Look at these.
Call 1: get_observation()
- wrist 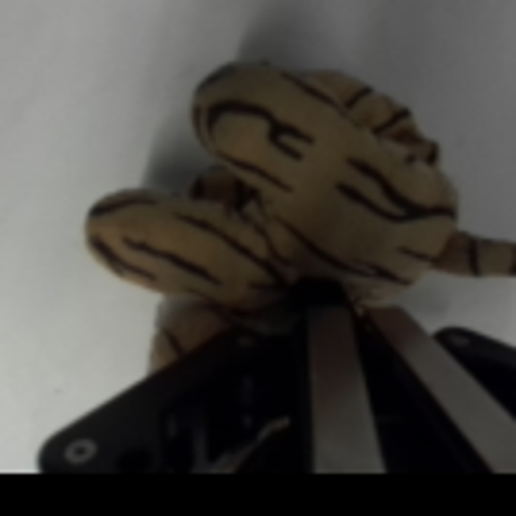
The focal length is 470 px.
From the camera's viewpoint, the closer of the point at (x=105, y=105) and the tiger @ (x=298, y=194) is the tiger @ (x=298, y=194).
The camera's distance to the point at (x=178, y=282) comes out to 13 cm.
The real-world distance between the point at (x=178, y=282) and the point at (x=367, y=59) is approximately 10 cm.
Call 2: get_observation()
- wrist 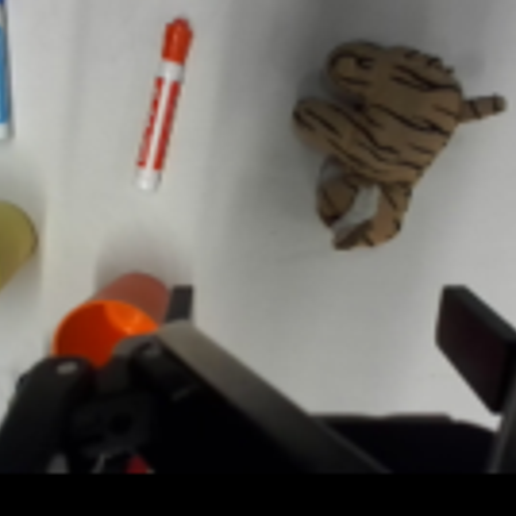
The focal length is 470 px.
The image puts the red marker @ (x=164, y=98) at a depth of 32 cm.
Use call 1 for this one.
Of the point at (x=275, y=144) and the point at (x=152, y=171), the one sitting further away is the point at (x=152, y=171).
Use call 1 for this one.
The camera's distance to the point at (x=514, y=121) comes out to 17 cm.
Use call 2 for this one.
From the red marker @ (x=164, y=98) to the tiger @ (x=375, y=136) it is 15 cm.
